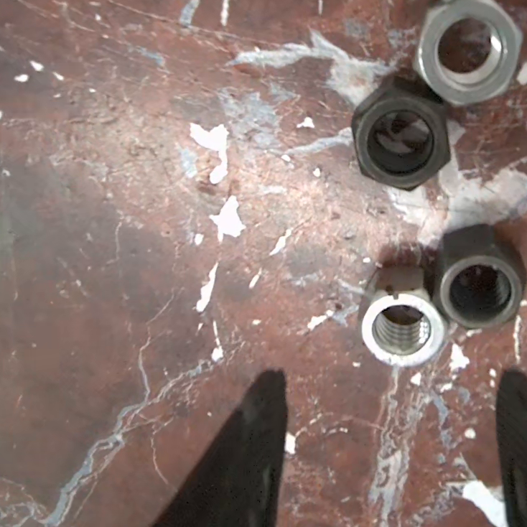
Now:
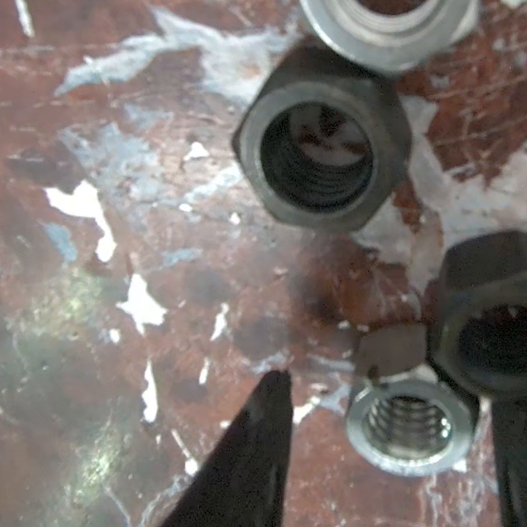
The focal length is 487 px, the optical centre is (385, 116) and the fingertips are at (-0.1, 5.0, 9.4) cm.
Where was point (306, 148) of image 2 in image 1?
[379, 137]
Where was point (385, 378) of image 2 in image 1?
[397, 292]
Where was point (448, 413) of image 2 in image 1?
[430, 323]
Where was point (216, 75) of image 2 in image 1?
[337, 79]
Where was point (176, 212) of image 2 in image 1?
[279, 159]
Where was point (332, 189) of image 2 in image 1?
[395, 164]
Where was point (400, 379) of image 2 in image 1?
[406, 294]
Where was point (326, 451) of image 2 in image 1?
[324, 355]
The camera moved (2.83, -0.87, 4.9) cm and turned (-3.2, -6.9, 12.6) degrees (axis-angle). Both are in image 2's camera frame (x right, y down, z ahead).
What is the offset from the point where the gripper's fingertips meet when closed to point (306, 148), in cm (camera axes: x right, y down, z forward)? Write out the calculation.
In image 1: (379, 137)
Lens distortion: small
Corrected for the turn = (379, 137) rotated by (3.2, 6.9, -12.6) degrees = (439, 104)
Parallax in x = 439 − 306 = 133 px
Pixels from centre = 439 − 385 = 54 px
Depth = (focal length × move right − pixels from centre × move ahead) / parallax = (487 × 2.83 − 54 × 4.9) / 133 = (1378.21 − 264.6) / 133 = 1113.61 / 133 = 8.4 cm
Right of the camera = (x − centre x) × depth / focal length = (306 − 385) × 8.4 / 487 = -1.4 cm
Down from the camera = (y − centre y) × depth / focal length = (148 − 116) × 8.4 / 487 = 0.6 cm
Offset = (right, down, depth) − fingertips = (-1.4, 0.6, 8.4) − (-0.1, 5.0, 9.4) = (-1.3, -4.4, -1.0) cm
Is that point where the fingertips would close? no
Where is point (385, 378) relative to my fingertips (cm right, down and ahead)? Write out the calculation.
In image 1: (397, 292)
Lens distortion: small
Corrected for the turn = (397, 292) rotated by (3.2, 6.9, -12.6) degrees = (490, 251)
Parallax in y = 251 − 378 = -127 px
Pixels from centre = 251 − 116 = 135 px
Depth = (focal length × move down − pixels from centre × move ahead) / parallax = (487 × (-0.87) − 135 × 4.9) / (-127) = (-423.69 − 661.5) / (-127) = -1085.19 / (-127) = 8.5 cm
Right of the camera ≈ 0.0 cm
Down from the camera ≈ 4.3 cm
Offset = (right, down, depth) − fingertips = (0.0, 4.3, 8.5) − (-0.1, 5.0, 9.4) = (0.1, -0.7, -0.9) cm
Is that point where the fingertips would close? maybe
